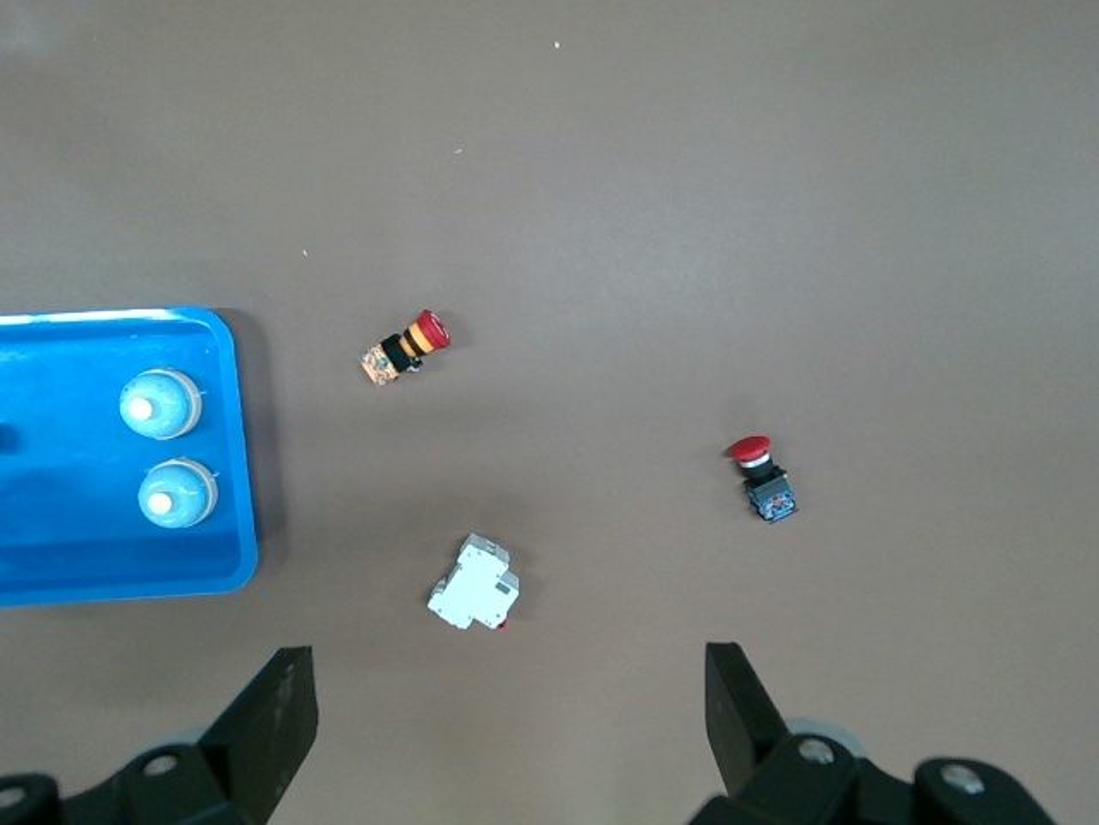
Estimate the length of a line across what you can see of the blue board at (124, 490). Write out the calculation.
Physical span ≈ 25.8 cm
Opposite edges: (116, 312), (129, 597)
Span in the image = √((129 - 116)² + (597 - 312)²) = 285 px
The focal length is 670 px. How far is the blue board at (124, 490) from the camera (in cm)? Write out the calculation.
Distance = focal length × physical span / span in the image = 670 × 25.8 / 285 = 60.7 cm
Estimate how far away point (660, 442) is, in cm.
64.3
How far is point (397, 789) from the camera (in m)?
0.682
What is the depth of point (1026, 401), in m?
0.651
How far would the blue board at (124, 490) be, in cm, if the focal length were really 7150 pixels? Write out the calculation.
Distance = focal length × physical span / span in the image = 7150 × 25.8 / 285 = 647.3 cm
